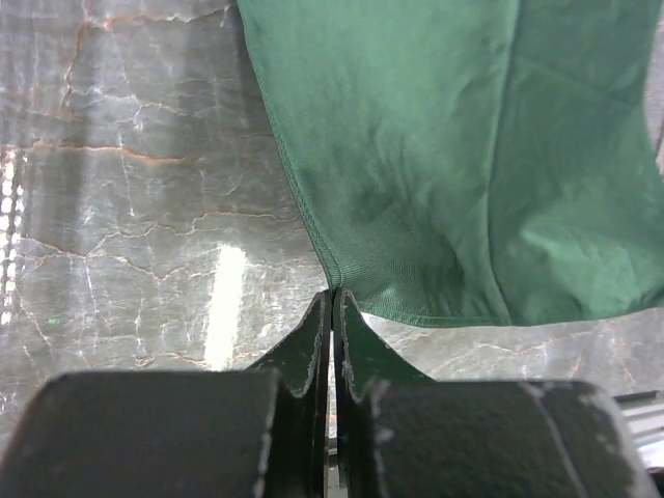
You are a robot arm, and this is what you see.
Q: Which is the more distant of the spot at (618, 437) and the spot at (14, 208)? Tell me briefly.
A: The spot at (14, 208) is further away.
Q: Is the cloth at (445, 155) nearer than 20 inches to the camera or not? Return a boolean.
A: true
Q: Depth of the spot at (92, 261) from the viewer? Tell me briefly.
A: Somewhere near 8.5 inches.
